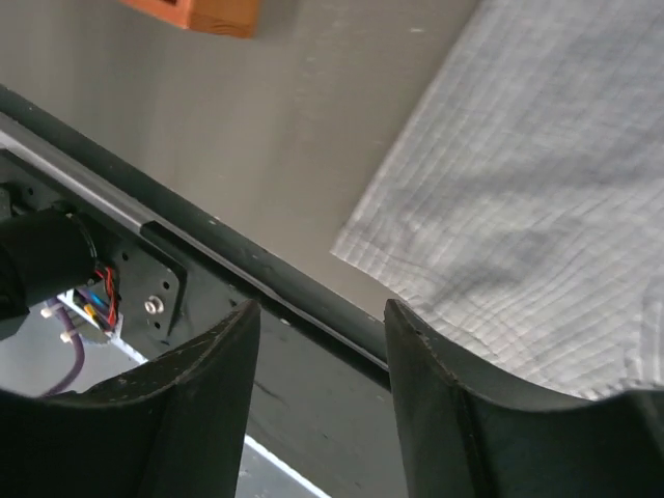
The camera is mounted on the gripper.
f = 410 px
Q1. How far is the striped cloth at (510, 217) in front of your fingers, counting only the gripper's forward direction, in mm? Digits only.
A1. 54

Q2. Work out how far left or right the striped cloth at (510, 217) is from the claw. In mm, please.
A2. right: 88

